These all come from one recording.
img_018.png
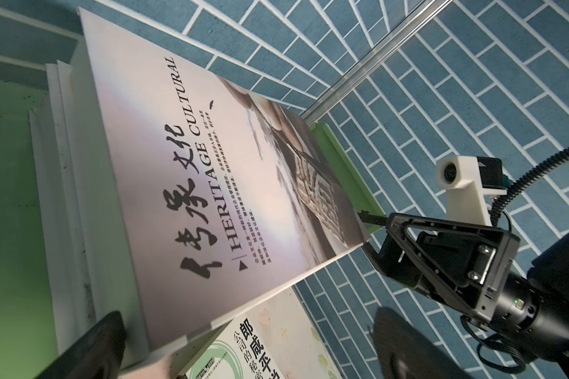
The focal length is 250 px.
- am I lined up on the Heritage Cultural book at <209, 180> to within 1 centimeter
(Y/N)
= N.
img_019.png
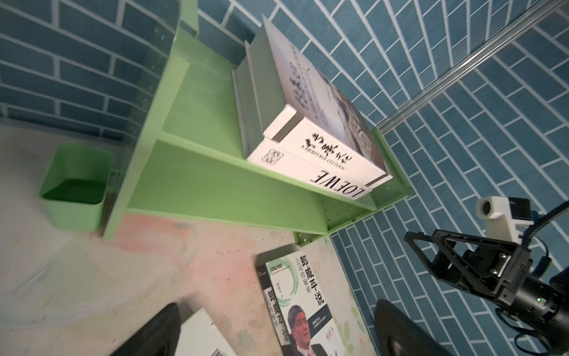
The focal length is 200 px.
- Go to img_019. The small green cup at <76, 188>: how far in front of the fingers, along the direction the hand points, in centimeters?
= 24.8
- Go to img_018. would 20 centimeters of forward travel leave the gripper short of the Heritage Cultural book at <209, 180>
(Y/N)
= N.
